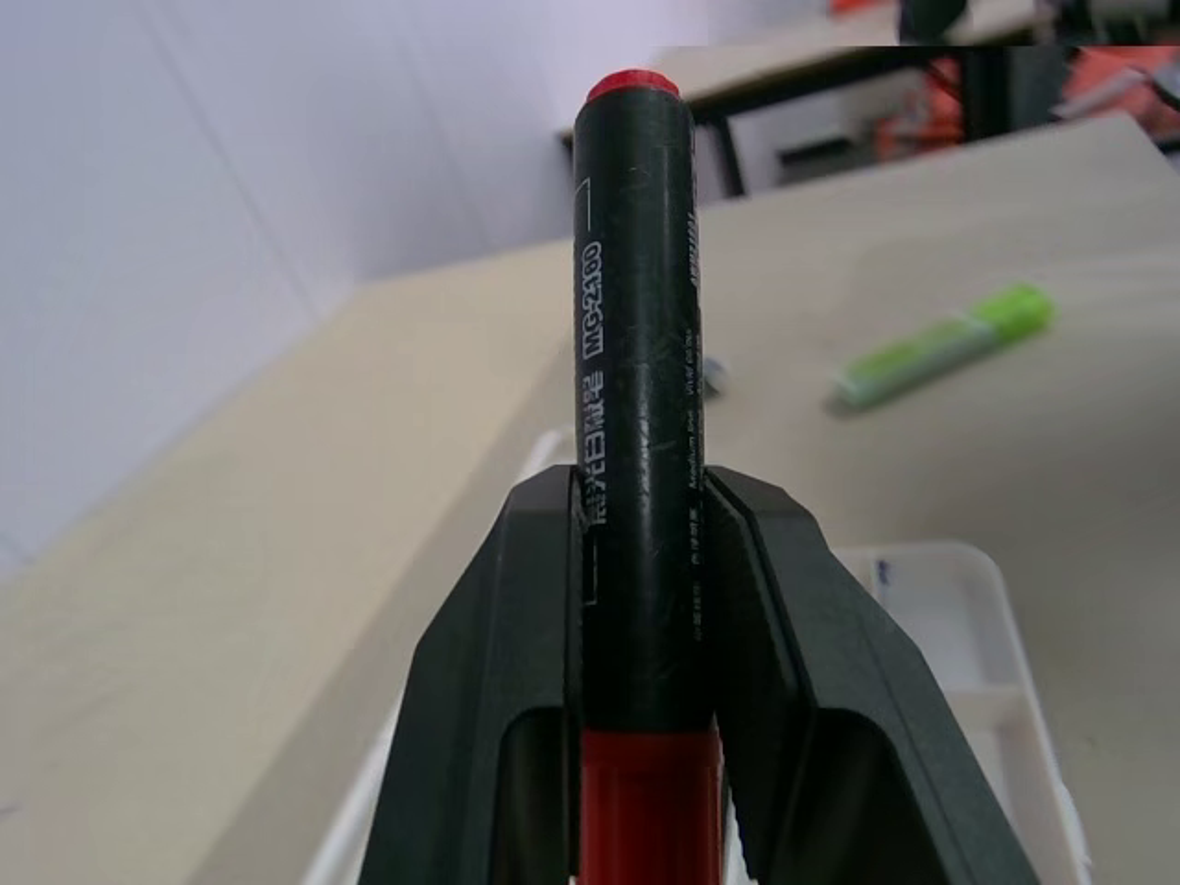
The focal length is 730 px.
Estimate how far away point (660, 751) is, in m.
0.082
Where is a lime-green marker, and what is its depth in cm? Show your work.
Position in the image: (1018, 312)
Endpoints: (842, 395), (1046, 298)
Size in pixels = √((1046 − 842)² + (395 − 298)²) = 226 px
Actual size ≈ 11.9 cm
Depth = focal length × actual size / size in pixels = 730 × 11.9 / 226 = 38.4 cm
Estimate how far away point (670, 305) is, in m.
0.096
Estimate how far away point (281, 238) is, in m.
0.762
